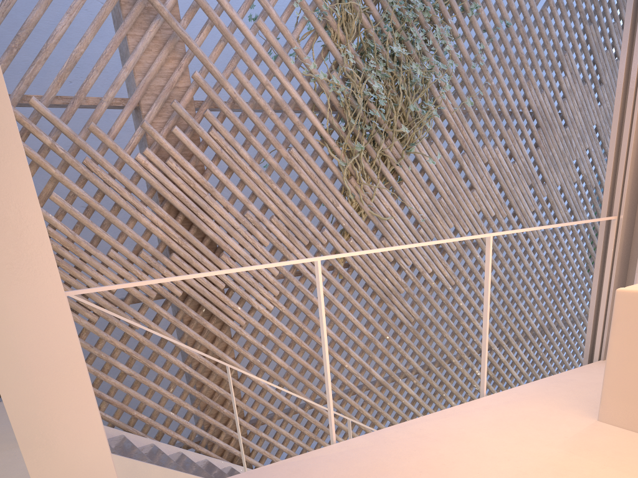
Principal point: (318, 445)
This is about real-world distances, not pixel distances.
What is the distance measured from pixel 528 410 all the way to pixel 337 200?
1.80m

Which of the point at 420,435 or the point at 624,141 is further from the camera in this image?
the point at 624,141

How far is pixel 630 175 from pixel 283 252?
1559mm

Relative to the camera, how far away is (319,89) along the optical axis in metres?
2.57

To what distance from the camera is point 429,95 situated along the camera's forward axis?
2.96 meters

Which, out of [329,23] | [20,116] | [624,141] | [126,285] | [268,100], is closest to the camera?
[126,285]

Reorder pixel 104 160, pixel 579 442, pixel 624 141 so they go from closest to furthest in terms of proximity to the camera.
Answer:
pixel 579 442
pixel 624 141
pixel 104 160

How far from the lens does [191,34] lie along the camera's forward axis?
3.40 meters

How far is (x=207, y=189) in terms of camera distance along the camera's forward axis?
2.34 m

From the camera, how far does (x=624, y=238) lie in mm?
1715

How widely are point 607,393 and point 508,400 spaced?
0.30 m

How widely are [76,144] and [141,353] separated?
1.98 metres

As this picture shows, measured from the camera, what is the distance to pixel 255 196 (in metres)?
2.53

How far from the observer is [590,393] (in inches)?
62.4

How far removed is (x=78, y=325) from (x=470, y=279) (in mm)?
2752

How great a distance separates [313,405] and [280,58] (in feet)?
5.58

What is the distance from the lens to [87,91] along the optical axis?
2.03m

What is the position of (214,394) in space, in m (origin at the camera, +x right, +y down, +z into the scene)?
(-0.56, -0.27, 2.73)

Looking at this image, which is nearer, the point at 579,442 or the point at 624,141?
the point at 579,442

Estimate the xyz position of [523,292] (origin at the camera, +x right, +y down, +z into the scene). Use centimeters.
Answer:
(155, -115, 389)

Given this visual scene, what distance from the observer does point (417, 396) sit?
3542mm

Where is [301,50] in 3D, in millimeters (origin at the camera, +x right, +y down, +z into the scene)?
(-80, -1850, 2400)
